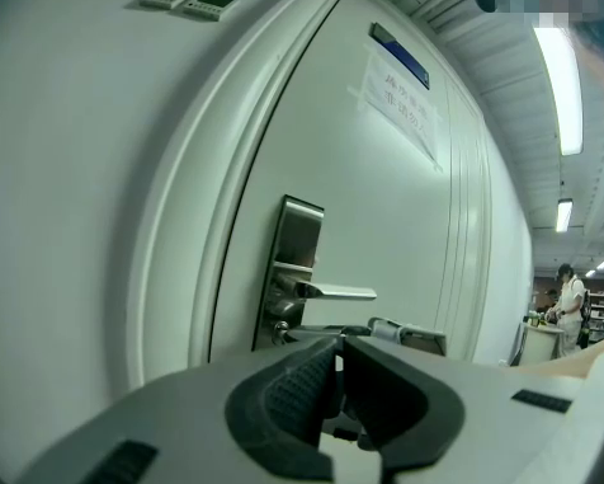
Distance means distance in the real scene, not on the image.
Say how far point (373,76) is from point (311,306). ~54.8 cm
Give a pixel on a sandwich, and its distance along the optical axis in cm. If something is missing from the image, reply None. None
how far apart the lock plate near (296,266) and point (192,287)
If something is missing from the image, reply None. ~14.4 cm
